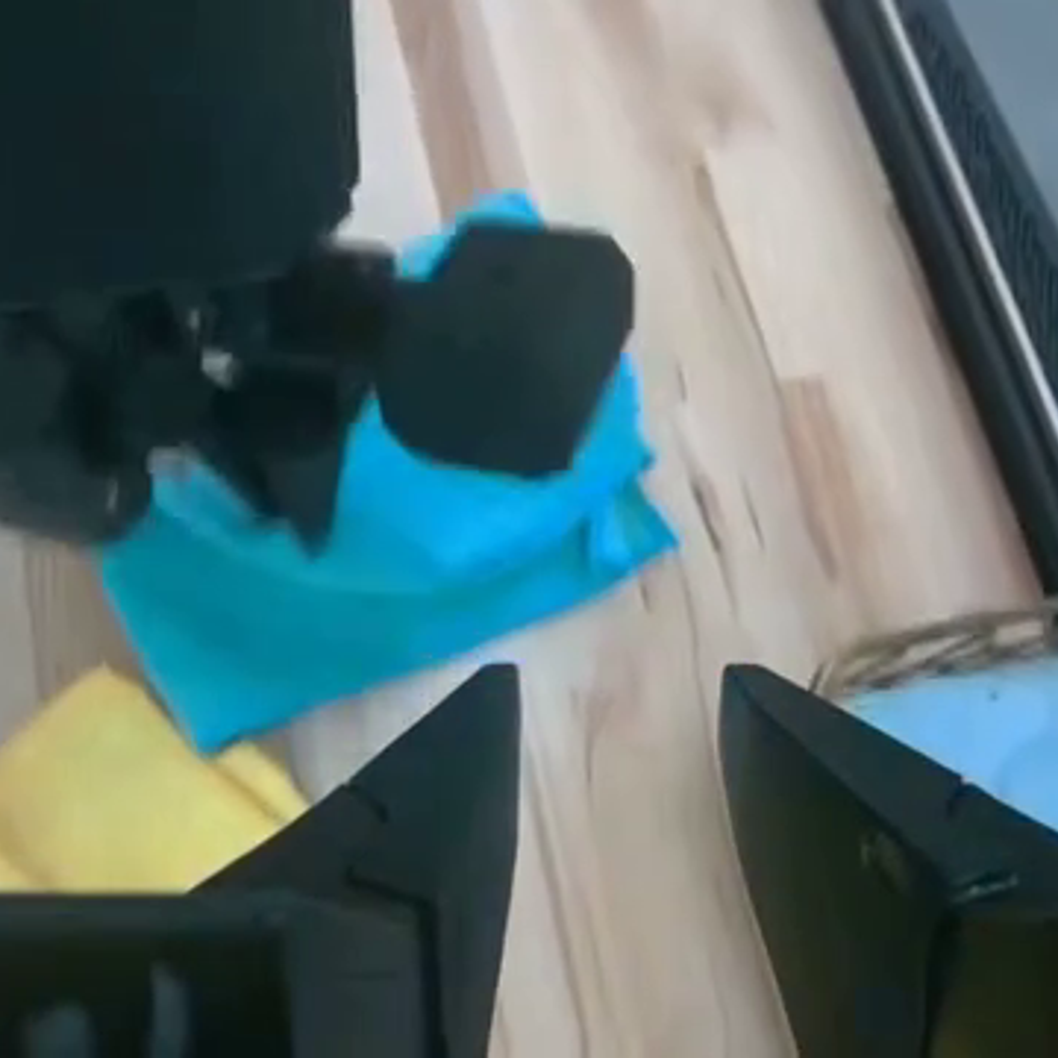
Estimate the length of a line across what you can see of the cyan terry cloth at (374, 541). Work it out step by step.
Real span ≈ 19.5 cm
Edge pixels: (130, 638), (639, 438)
Span in pixels = sqrt((639 - 130)^2 + (638 - 438)^2) = 547 px
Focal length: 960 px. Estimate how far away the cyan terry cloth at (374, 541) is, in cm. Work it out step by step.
Depth = focal length * real span / span in pixels = 960 * 19.5 / 547 = 34.2 cm
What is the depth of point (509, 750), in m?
0.09
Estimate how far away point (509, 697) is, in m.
0.10
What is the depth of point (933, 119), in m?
0.47
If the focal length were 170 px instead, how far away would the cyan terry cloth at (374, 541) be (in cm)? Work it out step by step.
Depth = focal length * real span / span in pixels = 170 * 19.5 / 547 = 6.1 cm
